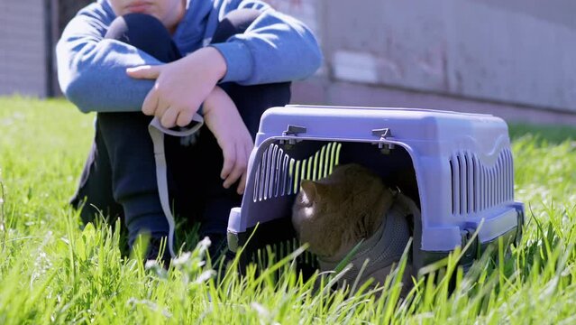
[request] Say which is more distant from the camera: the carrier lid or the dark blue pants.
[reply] the dark blue pants
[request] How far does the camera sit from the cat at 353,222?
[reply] 2.03 m
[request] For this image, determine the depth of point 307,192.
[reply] 2.06 m
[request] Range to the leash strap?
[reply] 2.15 m
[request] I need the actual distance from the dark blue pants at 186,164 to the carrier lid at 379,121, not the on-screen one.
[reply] 0.59 m
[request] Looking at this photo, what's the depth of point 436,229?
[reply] 1.79 m
